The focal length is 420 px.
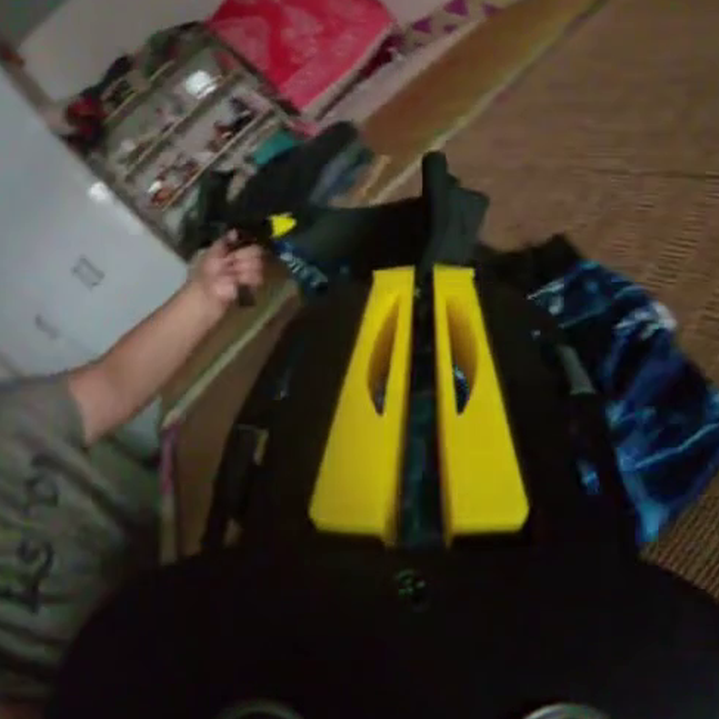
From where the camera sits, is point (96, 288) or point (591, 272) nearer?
point (591, 272)

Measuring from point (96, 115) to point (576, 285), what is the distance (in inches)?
148.60

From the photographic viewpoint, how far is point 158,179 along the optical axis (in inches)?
129.61

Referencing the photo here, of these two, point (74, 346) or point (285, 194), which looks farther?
point (74, 346)

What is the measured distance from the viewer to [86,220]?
2.662 meters

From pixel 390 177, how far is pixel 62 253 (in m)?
2.859

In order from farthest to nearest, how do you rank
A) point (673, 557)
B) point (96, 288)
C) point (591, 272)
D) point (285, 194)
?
point (96, 288), point (285, 194), point (591, 272), point (673, 557)

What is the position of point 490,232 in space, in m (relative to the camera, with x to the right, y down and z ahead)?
(0.205, -0.195, 0.608)

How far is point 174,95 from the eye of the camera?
9.708ft

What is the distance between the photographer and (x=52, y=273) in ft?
8.909

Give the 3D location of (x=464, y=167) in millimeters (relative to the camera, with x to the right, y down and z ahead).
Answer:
(222, -410, 812)

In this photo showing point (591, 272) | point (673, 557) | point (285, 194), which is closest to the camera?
point (673, 557)

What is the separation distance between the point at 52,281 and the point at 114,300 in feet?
1.718

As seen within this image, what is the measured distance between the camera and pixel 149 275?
300.0 centimetres

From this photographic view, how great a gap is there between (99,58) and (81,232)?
5.161 ft

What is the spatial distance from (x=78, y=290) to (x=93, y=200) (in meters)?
0.687

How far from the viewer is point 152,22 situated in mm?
2615

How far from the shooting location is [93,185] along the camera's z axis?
101.40 inches

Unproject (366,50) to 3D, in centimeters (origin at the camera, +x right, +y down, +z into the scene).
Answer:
(-1.7, -238.5, 268.1)

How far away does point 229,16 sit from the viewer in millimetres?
2518

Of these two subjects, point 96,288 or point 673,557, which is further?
point 96,288

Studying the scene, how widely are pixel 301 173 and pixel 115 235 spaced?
2.531 meters

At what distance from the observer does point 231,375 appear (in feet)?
3.156
